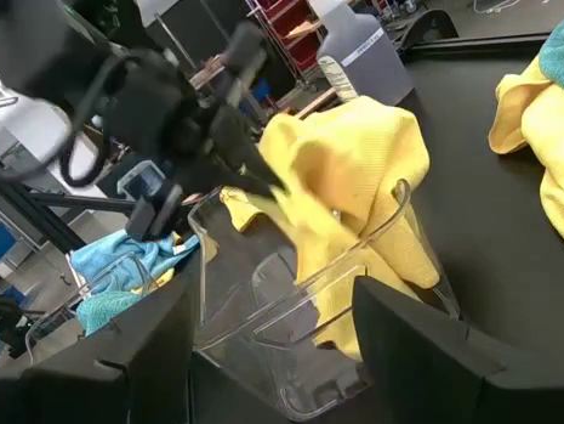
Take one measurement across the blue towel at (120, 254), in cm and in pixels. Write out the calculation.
Real size ≈ 6.8 cm
Edge pixels: (107, 236), (142, 285)
Size in pixels = √((142 − 107)² + (285 − 236)²) = 60 px
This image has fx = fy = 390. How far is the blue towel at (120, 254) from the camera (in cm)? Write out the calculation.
Depth = focal length × real size ÷ size in pixels = 390 × 6.8 ÷ 60 = 44.2 cm
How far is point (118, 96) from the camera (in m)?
0.247
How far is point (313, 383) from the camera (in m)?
0.256
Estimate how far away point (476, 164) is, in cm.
37.3
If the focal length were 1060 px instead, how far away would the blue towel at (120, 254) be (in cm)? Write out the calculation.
Depth = focal length × real size ÷ size in pixels = 1060 × 6.8 ÷ 60 = 120.1 cm
